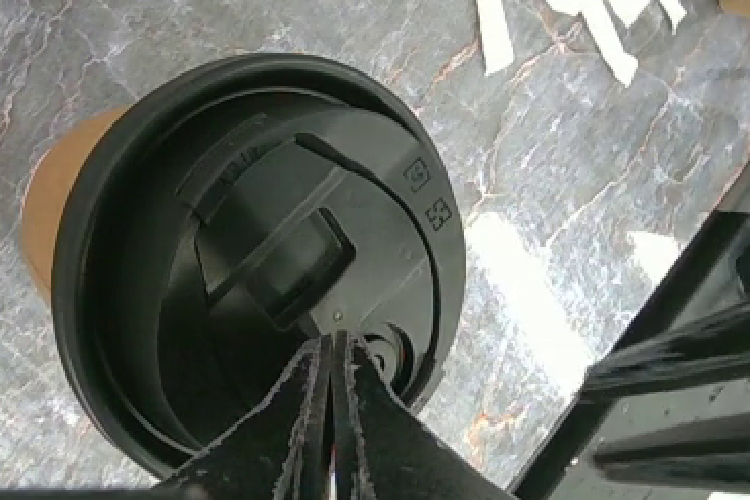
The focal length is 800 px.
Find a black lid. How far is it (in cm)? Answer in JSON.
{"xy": [264, 209], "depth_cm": 13.8}
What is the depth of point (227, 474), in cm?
8.4
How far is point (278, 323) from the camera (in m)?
0.144
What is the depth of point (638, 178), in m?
0.366
